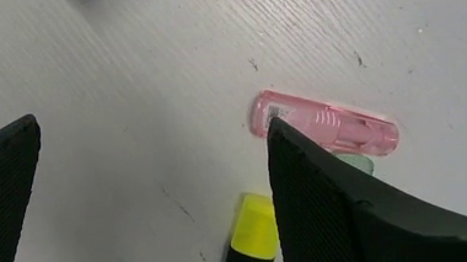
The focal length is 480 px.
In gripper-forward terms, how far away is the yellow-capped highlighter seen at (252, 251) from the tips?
It's 0.016 metres.

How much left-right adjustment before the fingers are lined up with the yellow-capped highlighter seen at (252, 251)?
Something like 0.053 metres right.

